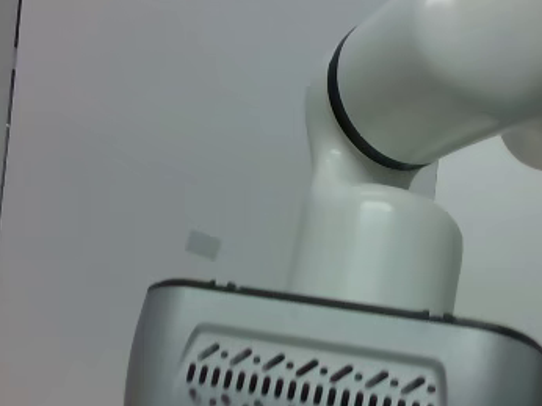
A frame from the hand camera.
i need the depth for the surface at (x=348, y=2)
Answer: 862 mm
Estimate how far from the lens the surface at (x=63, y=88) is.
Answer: 896 mm
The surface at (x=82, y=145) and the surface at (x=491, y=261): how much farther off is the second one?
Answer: 1638 mm
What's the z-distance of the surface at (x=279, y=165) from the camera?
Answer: 860 mm
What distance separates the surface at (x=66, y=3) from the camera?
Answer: 900 mm
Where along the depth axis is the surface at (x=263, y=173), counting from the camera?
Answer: 861 mm
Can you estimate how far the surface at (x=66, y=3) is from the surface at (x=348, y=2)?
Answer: 261 mm
